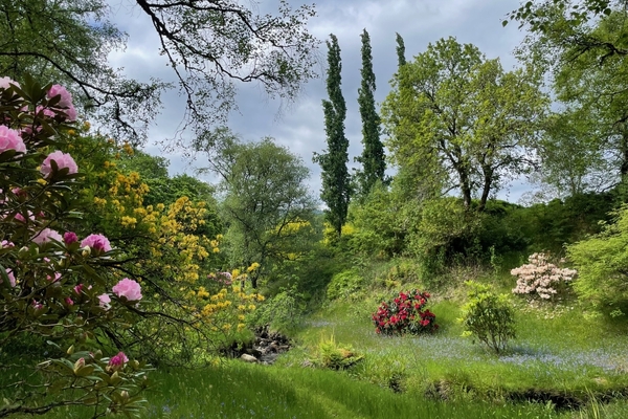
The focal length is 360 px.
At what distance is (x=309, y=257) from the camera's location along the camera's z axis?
74.2ft

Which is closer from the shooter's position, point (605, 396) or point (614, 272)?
point (605, 396)

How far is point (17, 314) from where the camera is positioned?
1.37 m

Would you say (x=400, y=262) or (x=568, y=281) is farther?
(x=400, y=262)

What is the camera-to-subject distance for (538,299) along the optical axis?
11.9 meters

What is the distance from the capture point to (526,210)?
16641 millimetres

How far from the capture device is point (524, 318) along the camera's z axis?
36.9ft

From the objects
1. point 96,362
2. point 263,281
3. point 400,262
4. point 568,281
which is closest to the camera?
point 96,362

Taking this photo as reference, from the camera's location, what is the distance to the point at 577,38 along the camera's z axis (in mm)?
8883

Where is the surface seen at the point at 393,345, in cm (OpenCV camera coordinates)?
(224, 385, 1029)

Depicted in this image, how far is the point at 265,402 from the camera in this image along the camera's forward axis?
14.0 feet

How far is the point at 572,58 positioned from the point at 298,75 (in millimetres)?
7835

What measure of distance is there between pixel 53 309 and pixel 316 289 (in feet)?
64.9

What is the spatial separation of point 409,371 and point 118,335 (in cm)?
514

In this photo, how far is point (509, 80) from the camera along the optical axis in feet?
47.3

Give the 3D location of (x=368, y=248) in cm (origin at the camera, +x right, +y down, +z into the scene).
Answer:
(307, 219, 2027)

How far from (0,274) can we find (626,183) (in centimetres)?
1718

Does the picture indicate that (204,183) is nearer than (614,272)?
No

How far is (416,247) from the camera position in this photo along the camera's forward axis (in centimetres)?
1600

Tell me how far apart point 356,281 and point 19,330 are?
17754 mm

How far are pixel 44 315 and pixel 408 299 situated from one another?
1281 cm

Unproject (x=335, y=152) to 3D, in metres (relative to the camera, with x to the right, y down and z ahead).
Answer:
(1.56, -4.15, 26.38)

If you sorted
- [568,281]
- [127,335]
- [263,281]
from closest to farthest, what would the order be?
[127,335]
[568,281]
[263,281]
